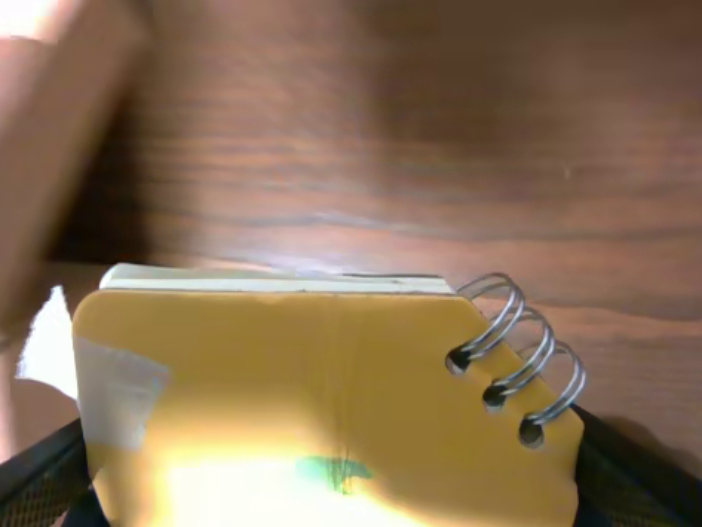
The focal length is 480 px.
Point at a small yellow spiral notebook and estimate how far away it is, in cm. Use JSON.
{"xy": [299, 416], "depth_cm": 7.1}
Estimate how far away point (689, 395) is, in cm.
21.3
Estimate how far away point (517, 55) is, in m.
0.190
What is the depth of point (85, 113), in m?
0.180
